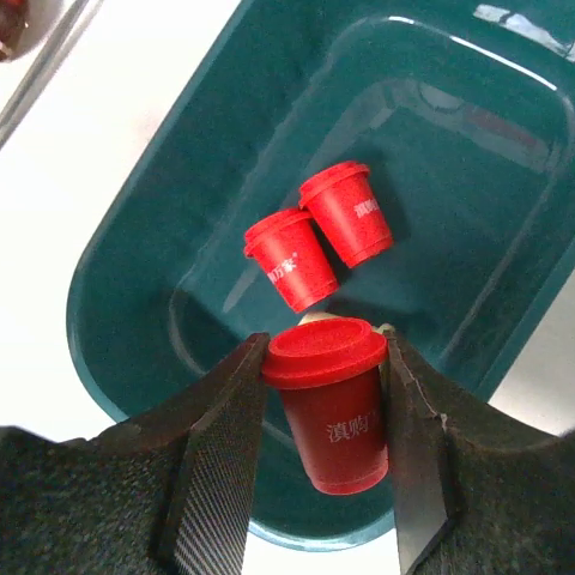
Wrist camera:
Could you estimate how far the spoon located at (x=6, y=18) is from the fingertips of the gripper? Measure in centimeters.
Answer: From the end effector fingertips to the spoon located at (x=6, y=18) it is 29.5 centimeters.
